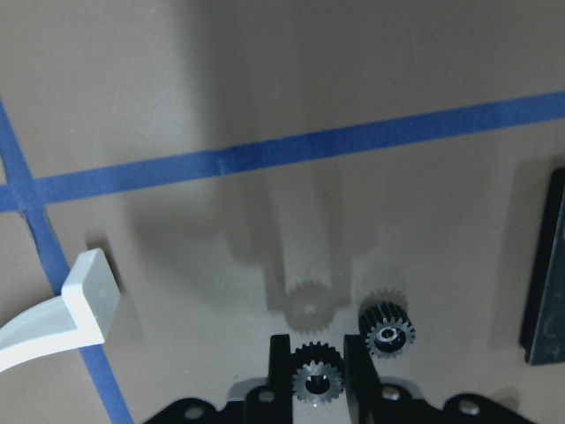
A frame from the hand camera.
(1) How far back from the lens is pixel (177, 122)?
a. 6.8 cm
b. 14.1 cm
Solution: b.
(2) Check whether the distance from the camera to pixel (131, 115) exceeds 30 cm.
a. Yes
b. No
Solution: b.
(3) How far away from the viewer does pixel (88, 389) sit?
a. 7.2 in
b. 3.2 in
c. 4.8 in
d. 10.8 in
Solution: a.
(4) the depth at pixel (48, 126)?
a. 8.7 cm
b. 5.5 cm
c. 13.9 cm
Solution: c.
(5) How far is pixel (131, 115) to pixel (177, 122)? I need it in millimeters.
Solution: 15 mm
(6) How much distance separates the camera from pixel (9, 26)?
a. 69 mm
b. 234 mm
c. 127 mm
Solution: c.
